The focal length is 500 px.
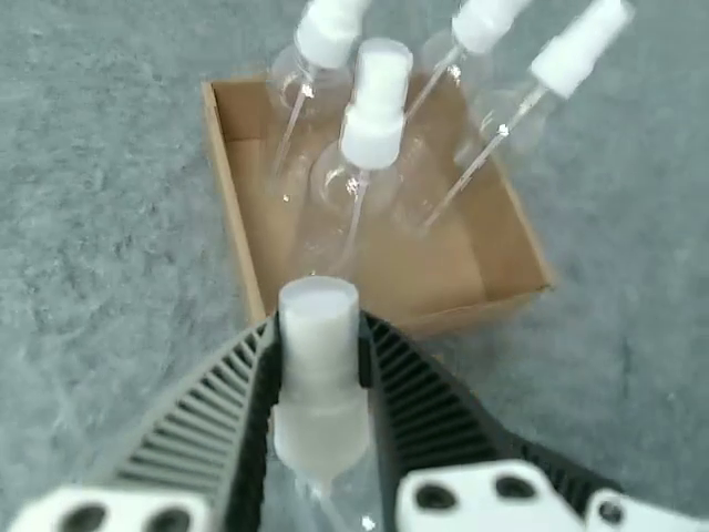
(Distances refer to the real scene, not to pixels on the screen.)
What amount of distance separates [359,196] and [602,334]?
0.177 meters

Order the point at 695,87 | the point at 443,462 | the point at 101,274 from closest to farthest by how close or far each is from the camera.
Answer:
the point at 443,462
the point at 101,274
the point at 695,87

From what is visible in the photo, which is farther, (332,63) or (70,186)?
(70,186)

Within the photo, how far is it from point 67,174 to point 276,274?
0.127 metres

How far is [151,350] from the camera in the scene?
240mm

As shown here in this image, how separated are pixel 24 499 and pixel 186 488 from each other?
18.2cm

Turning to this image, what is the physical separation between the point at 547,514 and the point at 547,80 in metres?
0.202

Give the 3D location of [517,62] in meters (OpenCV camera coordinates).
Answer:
(0.128, -0.161, 0.393)

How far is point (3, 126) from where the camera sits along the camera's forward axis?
0.920ft

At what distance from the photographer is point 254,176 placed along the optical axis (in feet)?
0.960

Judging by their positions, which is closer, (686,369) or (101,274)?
(101,274)

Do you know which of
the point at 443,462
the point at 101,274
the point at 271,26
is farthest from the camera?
the point at 271,26

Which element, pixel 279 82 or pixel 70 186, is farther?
pixel 70 186

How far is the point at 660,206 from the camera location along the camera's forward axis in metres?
0.342

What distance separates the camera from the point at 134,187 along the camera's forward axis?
0.277 m

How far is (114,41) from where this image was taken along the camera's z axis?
322 millimetres

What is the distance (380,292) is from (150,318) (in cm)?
11.9

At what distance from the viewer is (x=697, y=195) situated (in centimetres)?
35.3

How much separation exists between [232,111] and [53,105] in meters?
0.111

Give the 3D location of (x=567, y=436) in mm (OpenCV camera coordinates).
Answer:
(110, 87, 260)

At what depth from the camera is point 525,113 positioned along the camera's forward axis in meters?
0.240

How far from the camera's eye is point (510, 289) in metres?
0.275

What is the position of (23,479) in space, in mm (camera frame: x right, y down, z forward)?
(-139, 89, 209)
